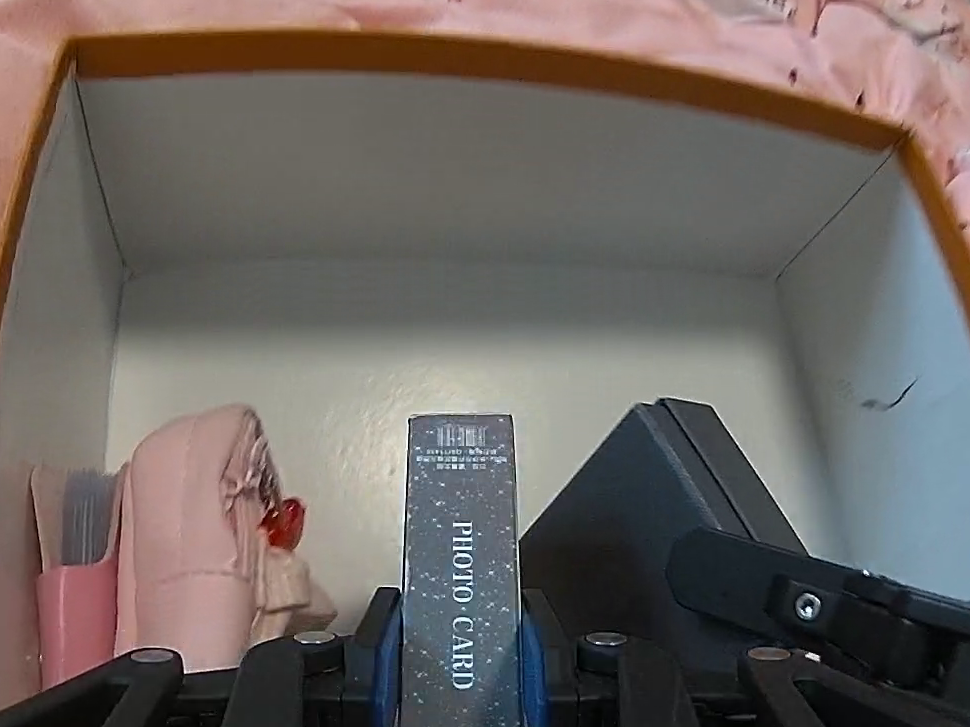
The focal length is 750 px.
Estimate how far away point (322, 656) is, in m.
0.105
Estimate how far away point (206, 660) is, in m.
0.146
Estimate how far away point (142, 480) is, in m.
0.164
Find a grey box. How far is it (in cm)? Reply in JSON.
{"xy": [463, 590], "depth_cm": 14.0}
